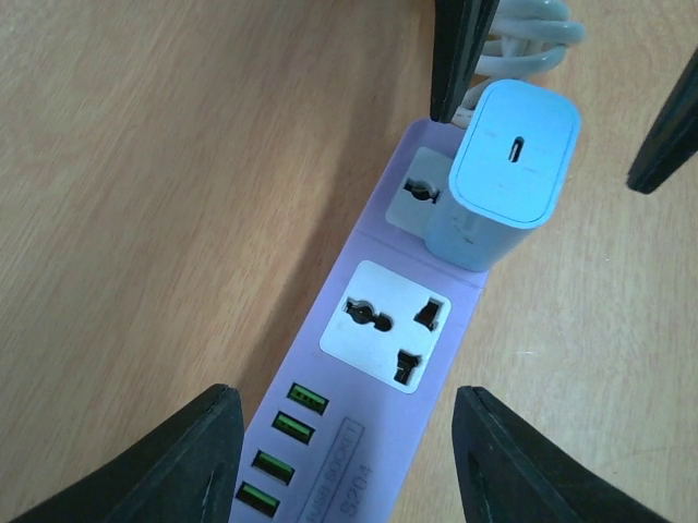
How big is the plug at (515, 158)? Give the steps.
True size ≈ 5.7 cm
Opposite edges: (466, 268), (546, 89)
Apparent size = sqrt((546 - 466)^2 + (268 - 89)^2) = 196 px
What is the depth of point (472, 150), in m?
0.111
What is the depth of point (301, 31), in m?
0.210
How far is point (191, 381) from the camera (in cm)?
16.0
